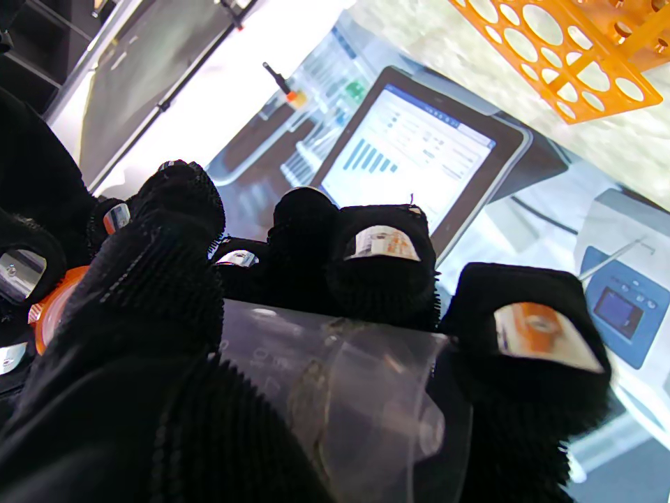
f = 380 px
Measure how much further back pixel (185, 122) is relative to pixel (203, 334).
1266 mm
Measure how much further back pixel (229, 156) is relative to pixel (514, 114).
541 mm
Measure how much further back pixel (348, 63) is relative to pixel (403, 100).
142 mm
How far does the camera sit from pixel (661, 246)?
540 mm
